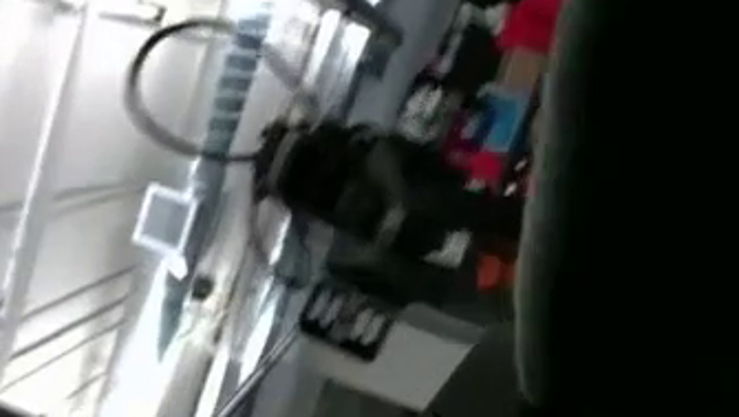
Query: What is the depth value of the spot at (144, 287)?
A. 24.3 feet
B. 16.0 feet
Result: B. 16.0 feet
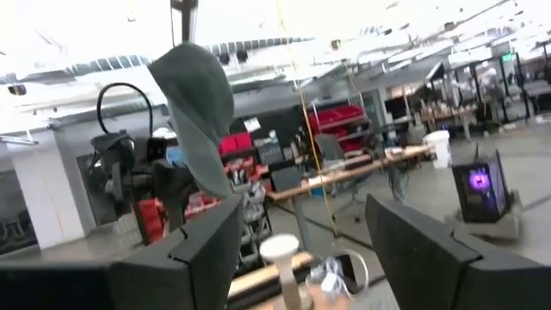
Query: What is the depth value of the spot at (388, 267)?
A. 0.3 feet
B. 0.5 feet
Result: A. 0.3 feet
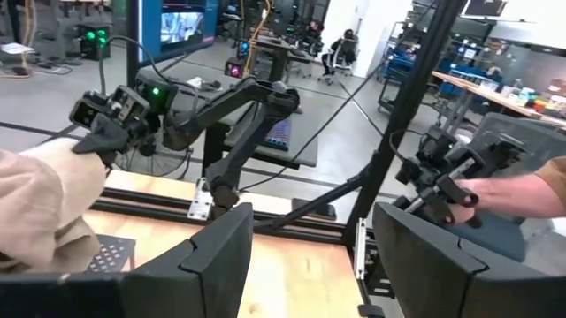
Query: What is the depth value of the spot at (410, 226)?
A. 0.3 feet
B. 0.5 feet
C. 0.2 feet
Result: A. 0.3 feet
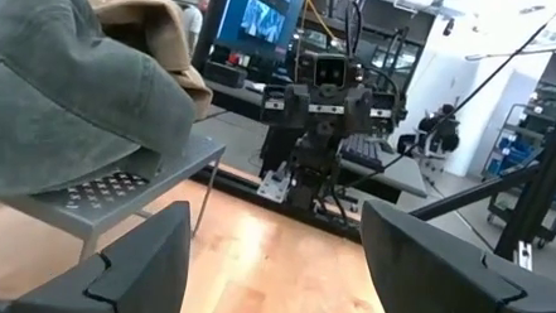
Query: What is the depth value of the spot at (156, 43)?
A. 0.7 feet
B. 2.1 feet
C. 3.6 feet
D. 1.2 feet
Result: D. 1.2 feet
